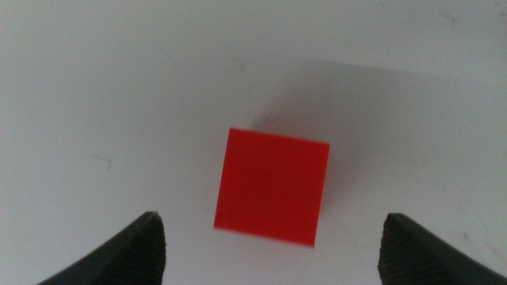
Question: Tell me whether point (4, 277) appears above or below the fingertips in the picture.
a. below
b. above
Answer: a

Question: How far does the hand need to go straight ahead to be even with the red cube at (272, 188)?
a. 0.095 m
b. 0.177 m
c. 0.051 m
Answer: c

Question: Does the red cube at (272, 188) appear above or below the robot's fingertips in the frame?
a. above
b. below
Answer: a

